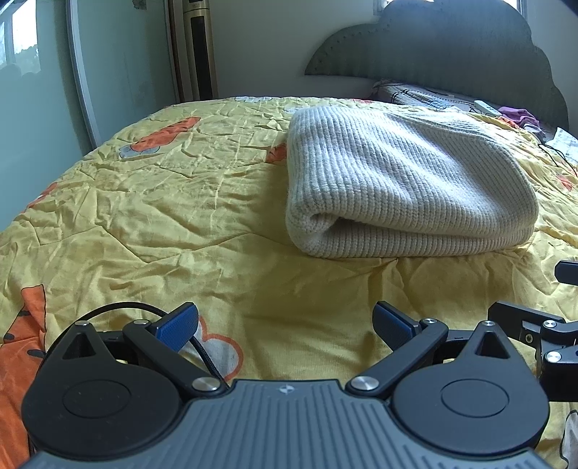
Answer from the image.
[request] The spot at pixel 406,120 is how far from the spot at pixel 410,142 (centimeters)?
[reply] ~8 cm
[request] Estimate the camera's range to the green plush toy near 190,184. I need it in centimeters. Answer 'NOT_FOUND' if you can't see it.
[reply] NOT_FOUND
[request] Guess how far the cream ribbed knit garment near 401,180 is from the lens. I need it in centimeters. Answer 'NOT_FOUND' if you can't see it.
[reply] ~18 cm
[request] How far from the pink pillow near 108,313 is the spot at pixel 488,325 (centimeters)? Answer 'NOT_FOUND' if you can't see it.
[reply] NOT_FOUND
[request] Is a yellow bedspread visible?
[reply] yes
